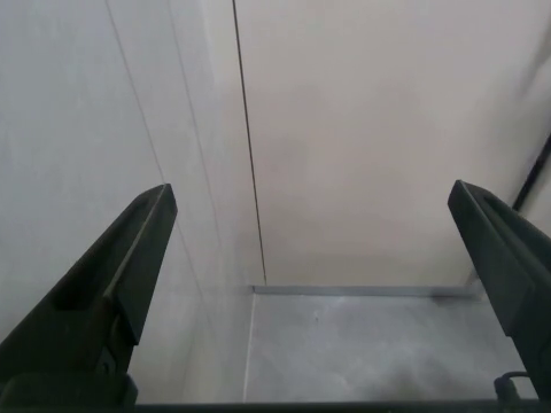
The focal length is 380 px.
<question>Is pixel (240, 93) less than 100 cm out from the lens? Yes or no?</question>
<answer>yes</answer>
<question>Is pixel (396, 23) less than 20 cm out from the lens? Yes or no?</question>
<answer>no</answer>
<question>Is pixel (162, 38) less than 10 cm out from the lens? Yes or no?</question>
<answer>no</answer>
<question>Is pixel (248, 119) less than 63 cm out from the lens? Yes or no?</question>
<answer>yes</answer>
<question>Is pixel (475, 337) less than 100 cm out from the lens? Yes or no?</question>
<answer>yes</answer>
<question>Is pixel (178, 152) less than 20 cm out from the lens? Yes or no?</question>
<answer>no</answer>
